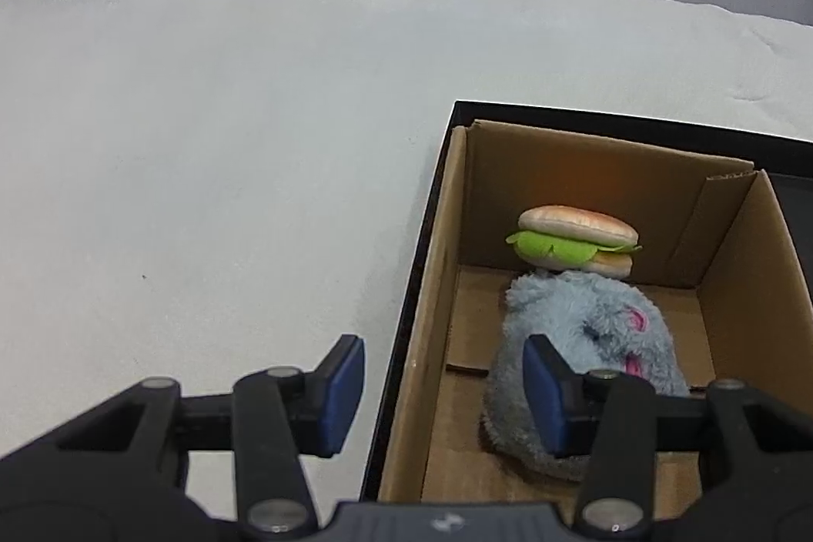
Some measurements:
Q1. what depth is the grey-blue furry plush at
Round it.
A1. 22 cm

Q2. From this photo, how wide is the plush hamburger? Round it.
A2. 3 cm

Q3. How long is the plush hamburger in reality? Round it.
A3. 5 cm

